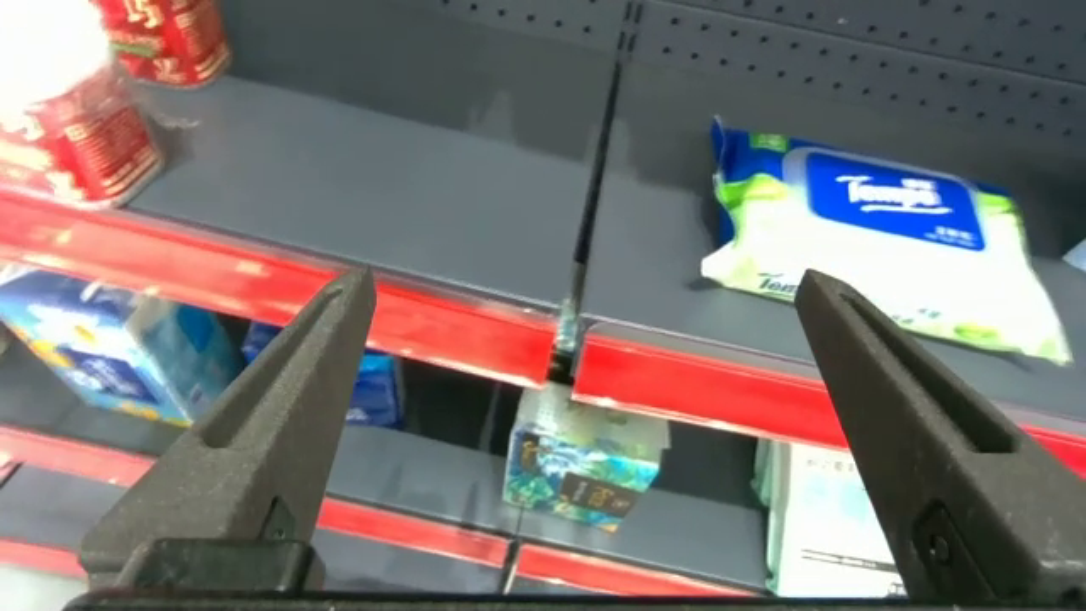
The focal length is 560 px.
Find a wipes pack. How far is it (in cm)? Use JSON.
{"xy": [876, 221], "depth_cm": 30.4}
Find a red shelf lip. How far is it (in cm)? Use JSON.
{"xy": [749, 399], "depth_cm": 29.9}
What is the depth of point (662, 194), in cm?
37.6
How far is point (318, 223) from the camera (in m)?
0.321
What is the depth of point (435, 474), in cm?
69.0
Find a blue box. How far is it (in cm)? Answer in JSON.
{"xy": [138, 348], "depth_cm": 54.6}
